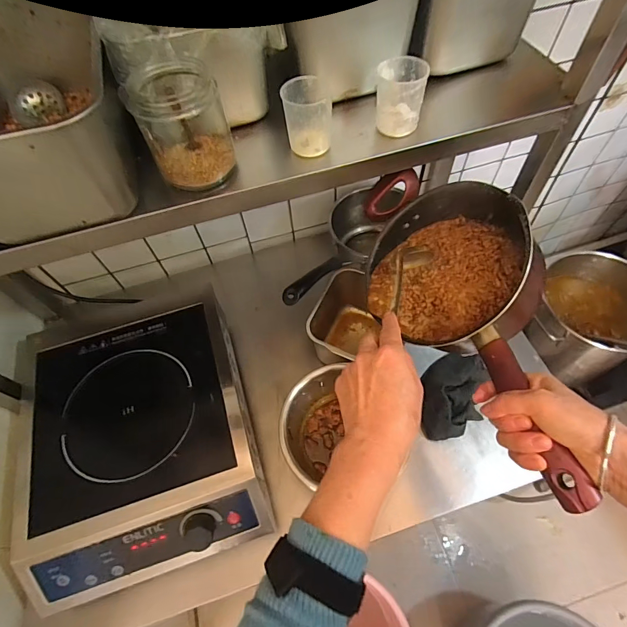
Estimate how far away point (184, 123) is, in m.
0.350
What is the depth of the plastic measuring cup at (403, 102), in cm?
42.6
